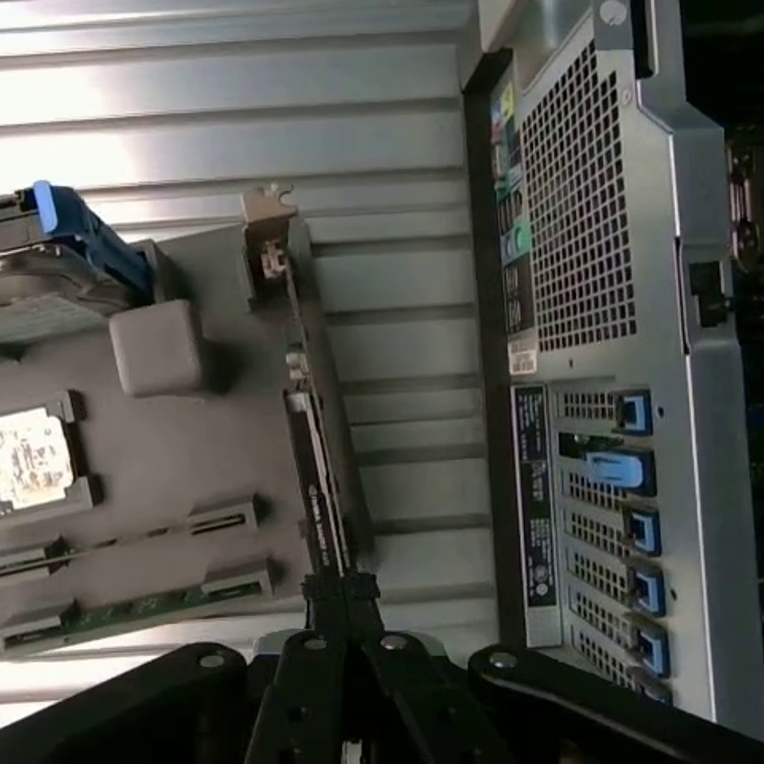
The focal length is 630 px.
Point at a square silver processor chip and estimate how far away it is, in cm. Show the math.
Location: (29, 465)
Edge pixels: (16, 412), (39, 505)
Apparent size = √((39 - 16)² + (505 - 412)²) = 96 px
True size ≈ 5.1 cm
Distance from the camera = focal length × true size / apparent size = 630 × 5.1 / 96 = 33.5 cm
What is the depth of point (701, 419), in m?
0.184
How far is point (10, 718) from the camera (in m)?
0.350
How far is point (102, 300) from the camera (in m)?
0.277
